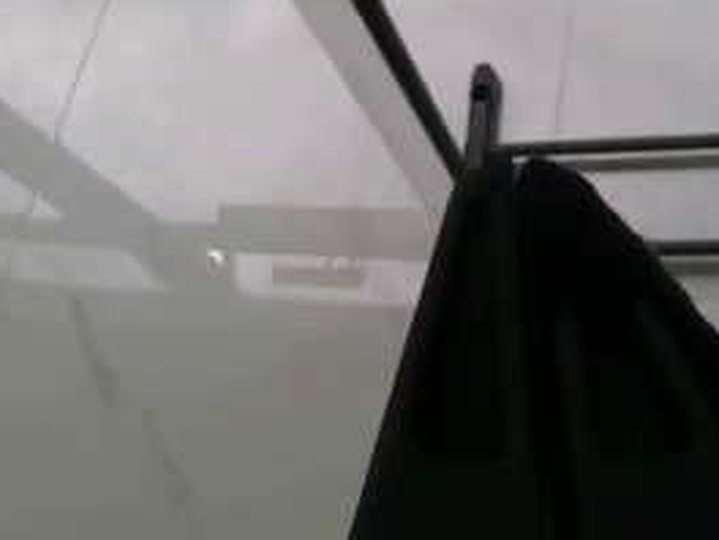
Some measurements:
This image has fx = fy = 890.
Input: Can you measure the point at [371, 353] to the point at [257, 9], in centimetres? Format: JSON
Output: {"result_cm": 61}
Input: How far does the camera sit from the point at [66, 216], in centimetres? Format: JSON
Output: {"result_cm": 136}
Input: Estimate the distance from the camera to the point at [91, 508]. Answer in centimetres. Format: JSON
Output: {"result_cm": 117}
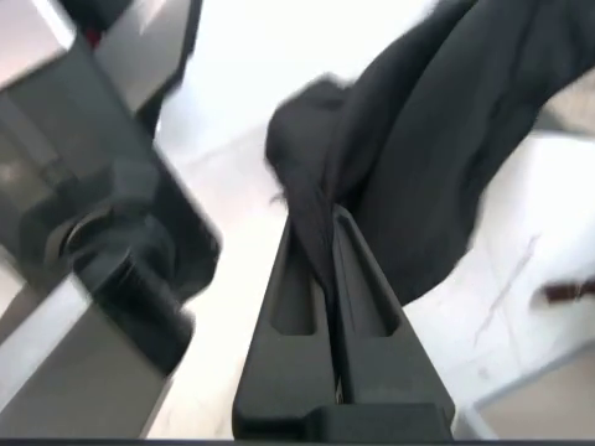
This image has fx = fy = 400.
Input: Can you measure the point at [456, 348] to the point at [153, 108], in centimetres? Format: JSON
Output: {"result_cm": 97}
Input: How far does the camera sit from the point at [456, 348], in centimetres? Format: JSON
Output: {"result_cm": 109}
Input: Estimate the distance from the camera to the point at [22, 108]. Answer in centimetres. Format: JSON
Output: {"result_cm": 29}
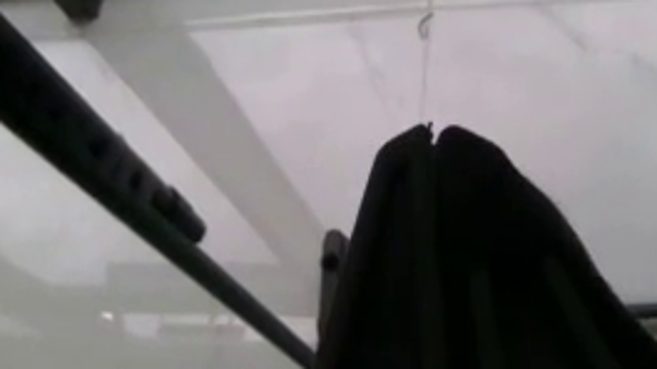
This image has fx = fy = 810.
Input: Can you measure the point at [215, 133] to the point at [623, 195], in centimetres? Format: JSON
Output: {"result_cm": 62}
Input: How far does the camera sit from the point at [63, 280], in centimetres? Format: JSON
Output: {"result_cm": 124}
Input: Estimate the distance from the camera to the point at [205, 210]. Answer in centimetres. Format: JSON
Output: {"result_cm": 123}
